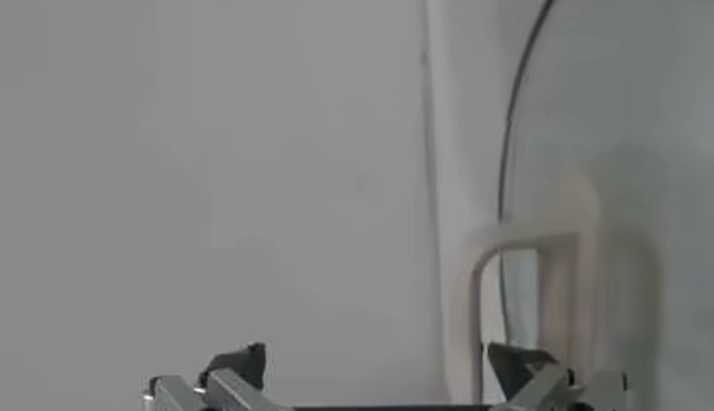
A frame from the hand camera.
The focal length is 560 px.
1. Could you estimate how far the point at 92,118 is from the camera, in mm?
Somewhere near 498 mm.
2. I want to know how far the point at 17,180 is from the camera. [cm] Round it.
Close to 50 cm.
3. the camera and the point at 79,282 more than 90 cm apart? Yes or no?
no
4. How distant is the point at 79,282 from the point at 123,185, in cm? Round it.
The distance is about 10 cm.
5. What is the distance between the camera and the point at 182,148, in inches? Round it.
It's roughly 20 in from the lens.
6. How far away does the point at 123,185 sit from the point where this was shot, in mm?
The depth is 510 mm.
